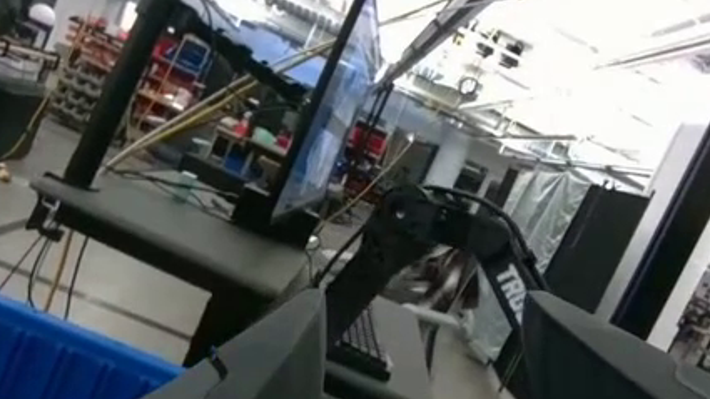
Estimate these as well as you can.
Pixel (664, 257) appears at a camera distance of 53.7 centimetres.
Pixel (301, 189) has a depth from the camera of 104.4 centimetres.
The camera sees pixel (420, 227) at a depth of 52.0 centimetres.
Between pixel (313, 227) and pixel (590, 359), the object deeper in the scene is pixel (313, 227).
